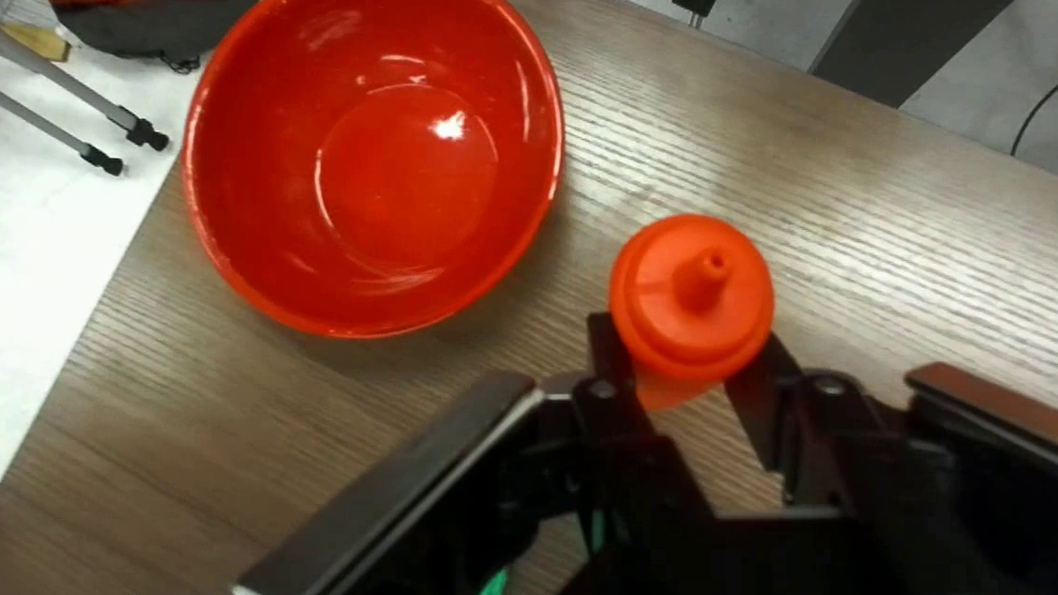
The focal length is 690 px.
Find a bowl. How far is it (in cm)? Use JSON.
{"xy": [375, 132], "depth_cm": 33.7}
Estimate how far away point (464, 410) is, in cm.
11.9
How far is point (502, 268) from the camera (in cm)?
27.4
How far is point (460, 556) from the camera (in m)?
0.096
